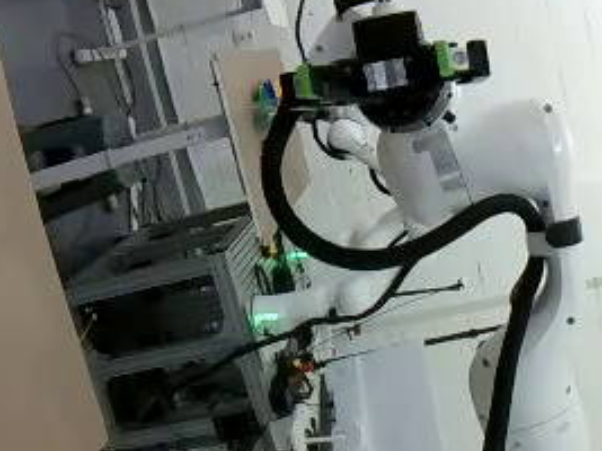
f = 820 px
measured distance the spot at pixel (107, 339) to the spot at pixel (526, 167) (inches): 90.6
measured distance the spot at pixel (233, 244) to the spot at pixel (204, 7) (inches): 76.8
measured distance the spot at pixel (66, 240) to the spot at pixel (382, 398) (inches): 50.7
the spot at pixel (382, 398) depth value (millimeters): 2500
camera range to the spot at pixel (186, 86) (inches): 163.5
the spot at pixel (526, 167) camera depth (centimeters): 74.5
